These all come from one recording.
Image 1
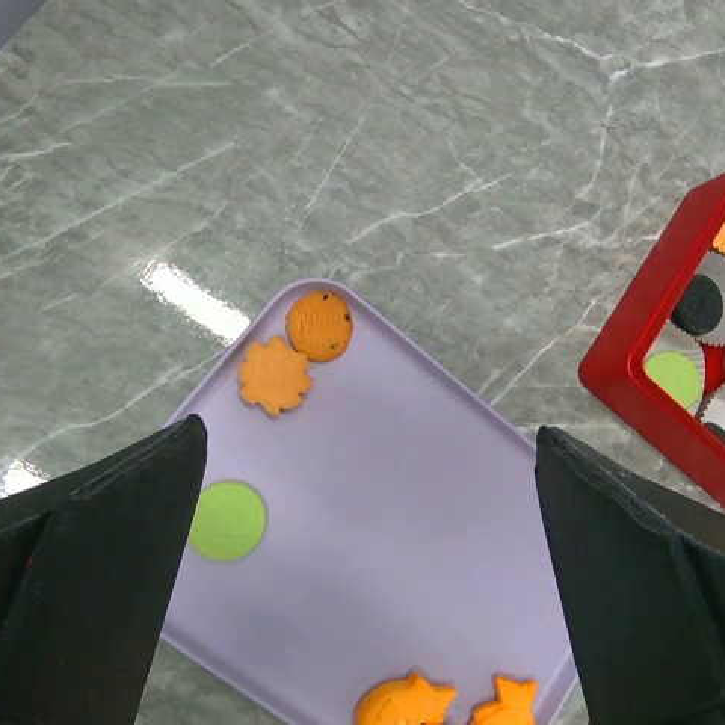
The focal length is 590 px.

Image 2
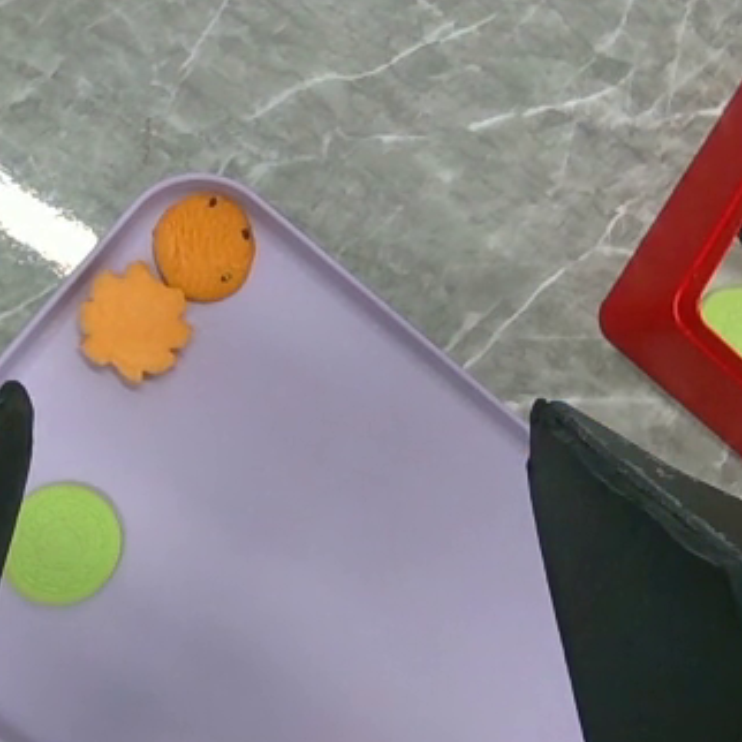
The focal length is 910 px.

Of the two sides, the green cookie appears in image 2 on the left.
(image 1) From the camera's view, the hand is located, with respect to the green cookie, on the right.
